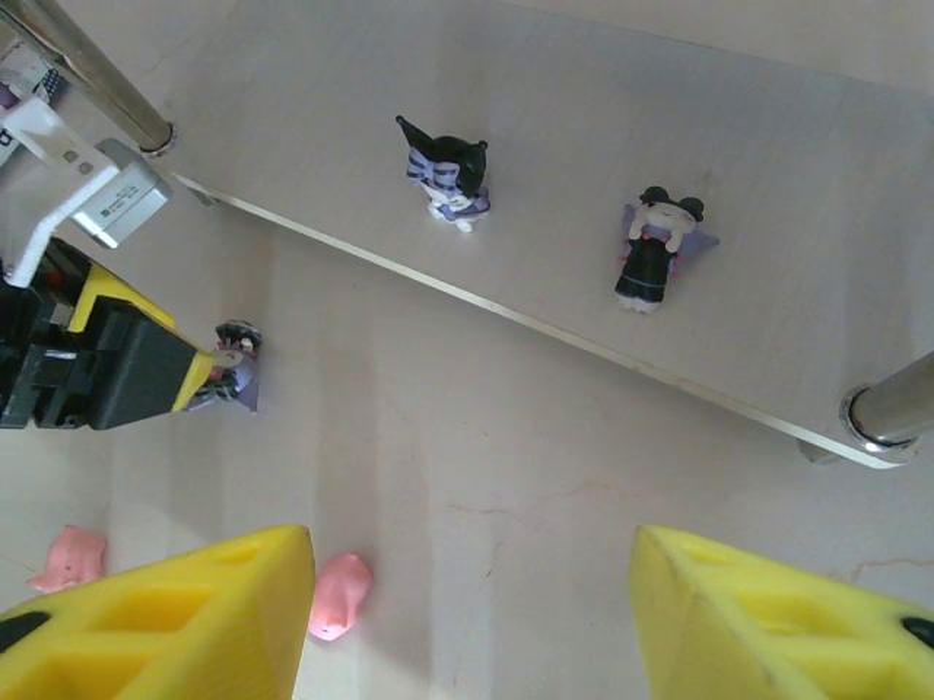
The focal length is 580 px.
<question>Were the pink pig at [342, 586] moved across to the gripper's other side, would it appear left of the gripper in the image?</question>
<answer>no</answer>
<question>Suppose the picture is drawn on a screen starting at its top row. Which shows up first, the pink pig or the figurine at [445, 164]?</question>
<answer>the figurine</answer>
